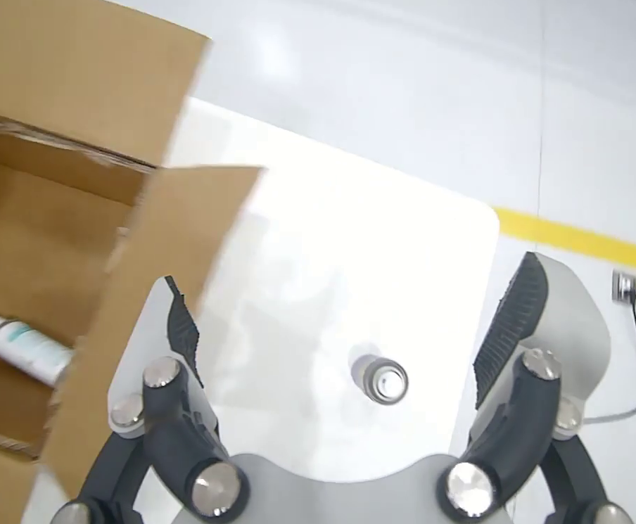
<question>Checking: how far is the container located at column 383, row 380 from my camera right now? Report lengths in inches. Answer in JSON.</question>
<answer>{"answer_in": 13.1}</answer>
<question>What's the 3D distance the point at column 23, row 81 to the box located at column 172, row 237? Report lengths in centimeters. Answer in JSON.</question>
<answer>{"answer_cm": 20.6}</answer>
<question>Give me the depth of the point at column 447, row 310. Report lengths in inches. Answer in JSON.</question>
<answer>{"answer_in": 16.9}</answer>
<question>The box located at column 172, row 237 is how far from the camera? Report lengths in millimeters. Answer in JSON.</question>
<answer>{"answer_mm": 246}</answer>
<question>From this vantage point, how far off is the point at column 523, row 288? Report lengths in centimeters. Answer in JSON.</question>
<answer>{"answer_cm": 8.8}</answer>
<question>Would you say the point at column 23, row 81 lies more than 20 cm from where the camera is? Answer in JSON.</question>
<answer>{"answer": true}</answer>
